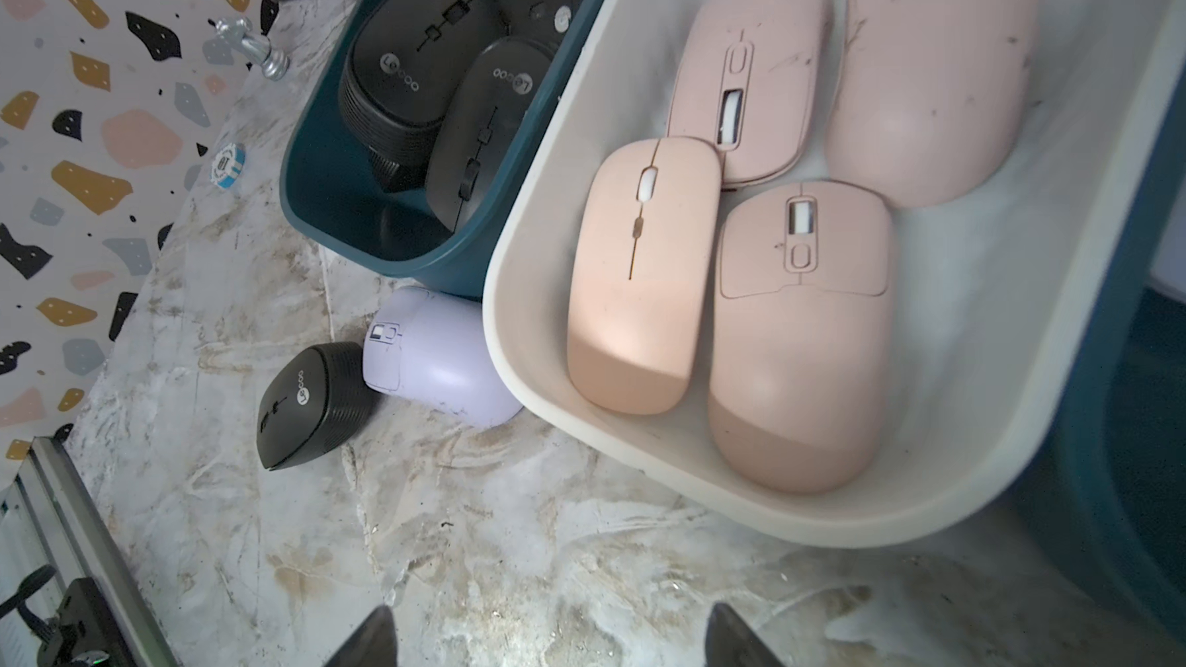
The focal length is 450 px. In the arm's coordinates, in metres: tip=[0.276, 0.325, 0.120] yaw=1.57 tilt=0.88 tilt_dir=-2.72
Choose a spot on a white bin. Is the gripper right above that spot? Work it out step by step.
White bin: at (821, 526)
Spot straight below the gripper: (662, 586)
Gap right in the picture ≈ 0.055 m
Gap up in the picture ≈ 0.021 m
Picture right, in the arm's axes = (cos(yaw), sin(yaw)) = (cos(1.57), sin(1.57)) = (0.001, 1.000)
Picture up, in the arm's axes = (-sin(yaw), cos(yaw)) = (-1.000, 0.001)
Move = gap right · picture right + gap up · picture up = 0.055 · (0.001, 1.000) + 0.021 · (-1.000, 0.001) = (-0.021, 0.055) m
Goal = tip + move = (0.276, 0.325) + (-0.021, 0.055) = (0.255, 0.380) m
Length of the move = √((-0.021)² + 0.055²) = 0.059 m
Lined up (within 0.02 m)? 0.059 ≥ 0.02, so no
